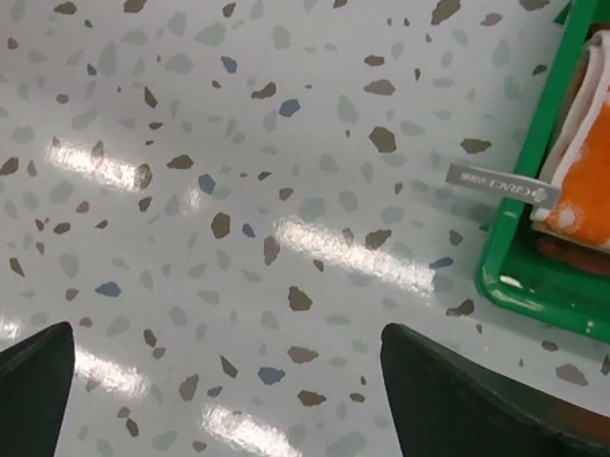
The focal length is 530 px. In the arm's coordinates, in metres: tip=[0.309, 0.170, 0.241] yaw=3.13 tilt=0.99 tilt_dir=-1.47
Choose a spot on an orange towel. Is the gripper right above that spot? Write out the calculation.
Orange towel: pixel (601, 157)
Where the gripper would land: (283, 333)
Offset right in the image ≈ 0.183 m
Offset up in the image ≈ 0.098 m
Image right, in the arm's axes = (cos(yaw), sin(yaw)) = (cos(3.13), sin(3.13)) = (-1.000, 0.012)
Image up, in the arm's axes = (-sin(yaw), cos(yaw)) = (-0.012, -1.000)
Move = offset right × image right + offset up × image up = 0.183 × (-1.000, 0.012) + 0.098 × (-0.012, -1.000) = (-0.184, -0.096) m
Target = tip + move = (0.309, 0.170) + (-0.184, -0.096) = (0.125, 0.074) m
Distance to move = √((-0.184)² + (-0.096)²) = 0.208 m
Lined up (within 0.02 m)? 0.208 ≥ 0.02, so no
